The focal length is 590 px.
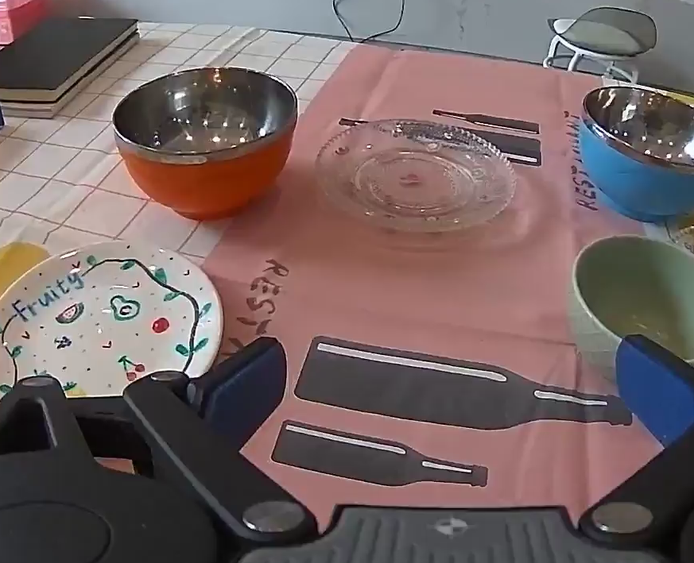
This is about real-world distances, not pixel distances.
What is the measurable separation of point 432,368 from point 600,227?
0.610 feet

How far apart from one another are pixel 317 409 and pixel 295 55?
45.0 centimetres

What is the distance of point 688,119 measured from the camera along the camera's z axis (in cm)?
40.9

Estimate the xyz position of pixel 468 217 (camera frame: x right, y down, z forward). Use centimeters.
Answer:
(8.3, -4.4, 39.8)

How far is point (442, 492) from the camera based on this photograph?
0.26 m

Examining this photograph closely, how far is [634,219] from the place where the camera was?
0.41 meters

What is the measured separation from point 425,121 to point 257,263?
211 millimetres

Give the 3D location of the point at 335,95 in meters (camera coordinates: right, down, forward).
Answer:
(-0.014, -0.173, 0.540)

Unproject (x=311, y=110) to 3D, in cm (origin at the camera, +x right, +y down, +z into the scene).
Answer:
(-3.4, -15.0, 51.4)

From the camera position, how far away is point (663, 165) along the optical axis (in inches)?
13.67

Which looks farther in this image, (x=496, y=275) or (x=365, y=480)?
(x=496, y=275)

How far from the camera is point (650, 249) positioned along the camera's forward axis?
12.09 inches

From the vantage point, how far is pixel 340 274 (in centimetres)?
36.0

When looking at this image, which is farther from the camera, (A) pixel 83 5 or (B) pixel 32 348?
(A) pixel 83 5

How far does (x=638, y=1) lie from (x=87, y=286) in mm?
1700

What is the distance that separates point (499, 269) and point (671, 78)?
161.6 centimetres

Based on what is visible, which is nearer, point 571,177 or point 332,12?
point 571,177

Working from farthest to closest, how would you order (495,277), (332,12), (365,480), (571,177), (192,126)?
(332,12) → (571,177) → (192,126) → (495,277) → (365,480)

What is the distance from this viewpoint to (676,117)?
412mm

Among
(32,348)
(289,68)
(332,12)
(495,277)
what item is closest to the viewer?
(32,348)

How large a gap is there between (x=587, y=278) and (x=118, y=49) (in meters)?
0.55

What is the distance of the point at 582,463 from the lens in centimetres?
26.2

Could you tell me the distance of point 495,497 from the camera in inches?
9.92
